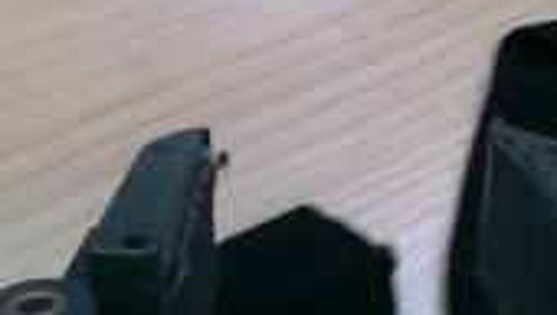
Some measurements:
Depth comparison of the surface at [227, 218] and the surface at [542, 251]: the farther is the surface at [227, 218].
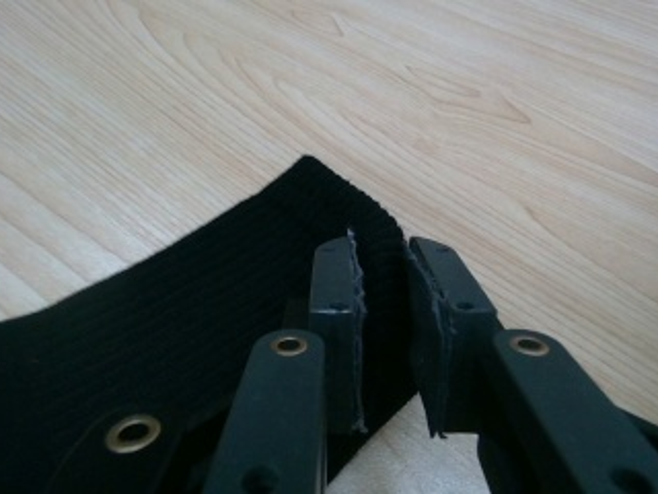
Depth comparison of the surface at [241, 44] and the surface at [476, 332]: the farther is the surface at [241, 44].
